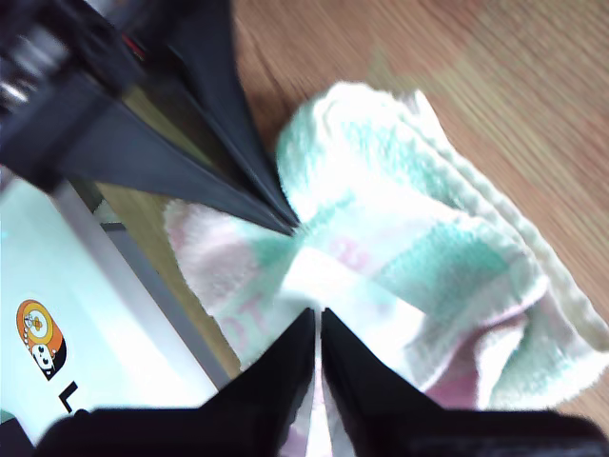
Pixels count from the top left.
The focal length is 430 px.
Between the surface at [416, 80] and the surface at [17, 386], which is further from where the shot was taken? Format: JSON
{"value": "surface at [17, 386]"}
What's the depth of the surface at [260, 166] in this frame? Answer in inches. Format: JSON
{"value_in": 5.8}
If I drew a straight line from the surface at [397, 248] to the surface at [260, 166], how long would it be? Answer in inches. Format: JSON
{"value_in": 2.2}
Depth of the surface at [159, 167] from the viewer? Answer in inches. Format: JSON
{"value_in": 4.9}
Who is nearer to the camera, the surface at [75, 153] or the surface at [203, 162]? Format: JSON
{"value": "surface at [75, 153]"}
